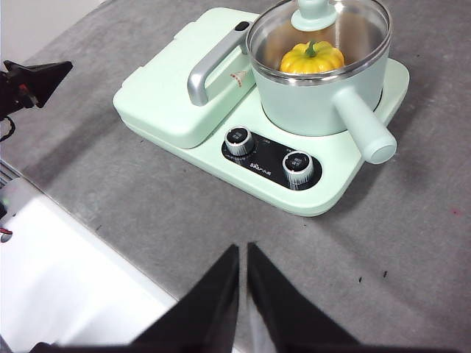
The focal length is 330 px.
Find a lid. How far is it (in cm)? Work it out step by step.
Location: (360, 29)
Edge pixels: (246, 42), (389, 42)
Size in pixels = 389 - 246 = 143 px
Physical size ≈ 15.5 cm
Distance = focal length × physical size / size in pixels = 330 × 15.5 / 143 = 35.8 cm
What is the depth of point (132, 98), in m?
0.474
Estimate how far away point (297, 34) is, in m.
0.424
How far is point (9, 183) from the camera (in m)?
0.562
